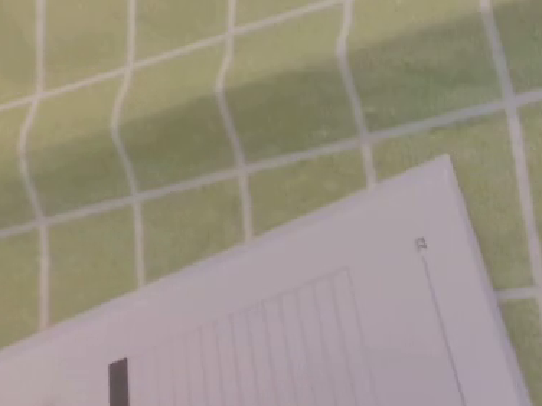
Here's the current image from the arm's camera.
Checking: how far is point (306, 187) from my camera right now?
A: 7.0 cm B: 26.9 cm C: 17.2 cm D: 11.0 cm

B

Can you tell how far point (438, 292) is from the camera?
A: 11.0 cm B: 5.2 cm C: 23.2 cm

C

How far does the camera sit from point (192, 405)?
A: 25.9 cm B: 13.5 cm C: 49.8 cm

A

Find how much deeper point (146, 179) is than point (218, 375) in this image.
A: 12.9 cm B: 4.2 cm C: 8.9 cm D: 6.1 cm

B

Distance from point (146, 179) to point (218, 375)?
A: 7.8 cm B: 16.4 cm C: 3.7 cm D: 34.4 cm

A

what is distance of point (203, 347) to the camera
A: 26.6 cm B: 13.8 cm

A

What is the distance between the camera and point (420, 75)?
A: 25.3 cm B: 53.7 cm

A

